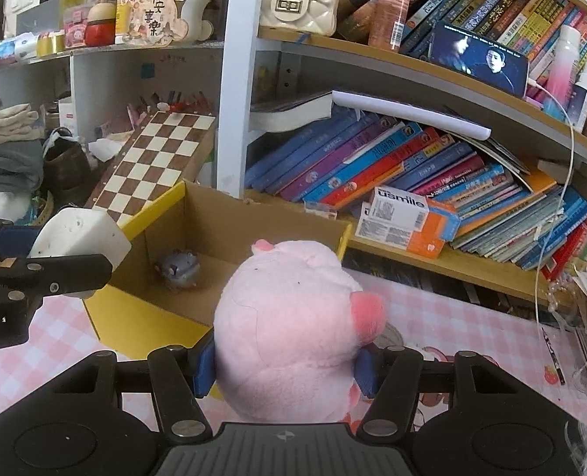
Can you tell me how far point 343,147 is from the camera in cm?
51.1

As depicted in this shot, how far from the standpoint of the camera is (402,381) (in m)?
0.073

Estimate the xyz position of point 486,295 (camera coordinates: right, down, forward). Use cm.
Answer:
(41.7, 11.8, 60.7)

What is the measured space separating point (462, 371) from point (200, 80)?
2.633ft

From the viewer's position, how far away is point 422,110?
0.360 metres

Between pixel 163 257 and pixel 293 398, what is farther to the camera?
pixel 163 257

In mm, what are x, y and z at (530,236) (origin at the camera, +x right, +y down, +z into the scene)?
(440, -9, 490)

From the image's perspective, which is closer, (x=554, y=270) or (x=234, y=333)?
(x=234, y=333)

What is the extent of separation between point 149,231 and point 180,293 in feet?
0.309

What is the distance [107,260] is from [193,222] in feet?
1.041

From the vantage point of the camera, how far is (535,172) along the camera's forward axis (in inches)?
18.59

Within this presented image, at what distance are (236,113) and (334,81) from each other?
0.989ft

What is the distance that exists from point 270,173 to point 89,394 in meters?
0.532

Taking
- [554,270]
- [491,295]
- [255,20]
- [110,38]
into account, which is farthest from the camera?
[491,295]

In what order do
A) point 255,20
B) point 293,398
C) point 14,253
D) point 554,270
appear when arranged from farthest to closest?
point 554,270 → point 255,20 → point 14,253 → point 293,398

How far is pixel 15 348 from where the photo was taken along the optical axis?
11.01 inches

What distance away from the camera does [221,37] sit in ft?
1.453

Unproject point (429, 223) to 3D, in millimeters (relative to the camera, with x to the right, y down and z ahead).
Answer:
(211, -24, 476)

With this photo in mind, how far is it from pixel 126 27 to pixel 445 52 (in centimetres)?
48.6

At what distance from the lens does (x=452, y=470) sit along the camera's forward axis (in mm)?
40

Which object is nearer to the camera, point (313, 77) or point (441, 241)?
point (441, 241)

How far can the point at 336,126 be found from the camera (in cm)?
50.1

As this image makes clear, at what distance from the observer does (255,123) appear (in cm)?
47.6
